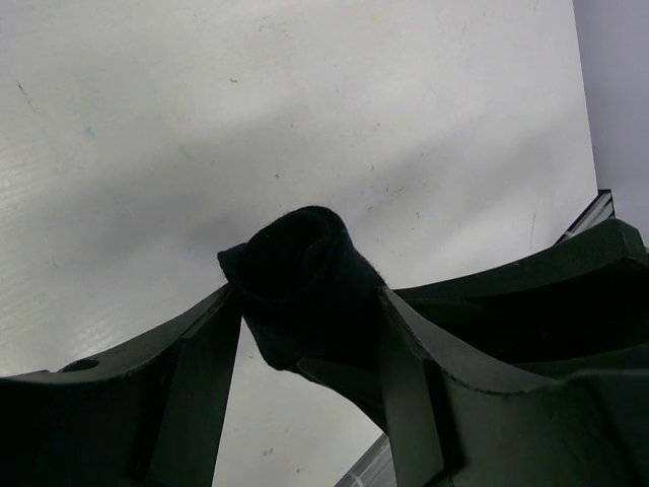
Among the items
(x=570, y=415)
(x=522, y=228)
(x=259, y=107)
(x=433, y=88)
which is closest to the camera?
(x=570, y=415)

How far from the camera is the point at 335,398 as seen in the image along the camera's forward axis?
14.28 inches

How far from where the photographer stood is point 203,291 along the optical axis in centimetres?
28.2

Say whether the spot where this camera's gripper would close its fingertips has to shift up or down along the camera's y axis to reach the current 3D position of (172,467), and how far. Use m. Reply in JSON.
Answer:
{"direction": "down", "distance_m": 0.030}

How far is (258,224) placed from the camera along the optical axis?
30.5 centimetres

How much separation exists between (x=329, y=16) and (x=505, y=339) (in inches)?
11.68

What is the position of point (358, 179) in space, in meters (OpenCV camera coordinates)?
(0.032, -0.061, 0.363)

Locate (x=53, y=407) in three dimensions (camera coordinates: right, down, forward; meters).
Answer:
(-0.033, 0.019, 0.047)

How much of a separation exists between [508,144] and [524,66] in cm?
11.4

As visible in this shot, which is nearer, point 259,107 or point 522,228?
point 259,107

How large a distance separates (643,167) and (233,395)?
0.764 m

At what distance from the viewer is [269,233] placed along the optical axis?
0.458ft

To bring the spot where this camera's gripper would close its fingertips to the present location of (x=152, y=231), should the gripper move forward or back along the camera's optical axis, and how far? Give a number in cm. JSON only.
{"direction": "forward", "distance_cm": 11.0}

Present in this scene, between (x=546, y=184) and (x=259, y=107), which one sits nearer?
(x=259, y=107)

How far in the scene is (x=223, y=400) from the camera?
0.411ft

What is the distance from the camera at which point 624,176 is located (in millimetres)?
701

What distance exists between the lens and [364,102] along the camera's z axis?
36.2 centimetres

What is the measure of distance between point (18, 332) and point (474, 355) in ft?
0.804

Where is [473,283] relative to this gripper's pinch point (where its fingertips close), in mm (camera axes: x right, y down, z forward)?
(65, -3, 6)

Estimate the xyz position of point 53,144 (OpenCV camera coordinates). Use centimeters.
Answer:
(-15.4, -5.8, 22.4)

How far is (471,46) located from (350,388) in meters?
0.443

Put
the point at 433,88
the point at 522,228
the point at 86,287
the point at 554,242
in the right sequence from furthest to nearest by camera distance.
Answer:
the point at 554,242 → the point at 522,228 → the point at 433,88 → the point at 86,287

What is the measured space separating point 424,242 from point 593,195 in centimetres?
46.8

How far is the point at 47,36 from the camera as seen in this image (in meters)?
0.219

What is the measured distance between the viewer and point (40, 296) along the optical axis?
22.4 centimetres

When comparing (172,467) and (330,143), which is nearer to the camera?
(172,467)

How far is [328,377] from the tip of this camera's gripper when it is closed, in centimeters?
3.6
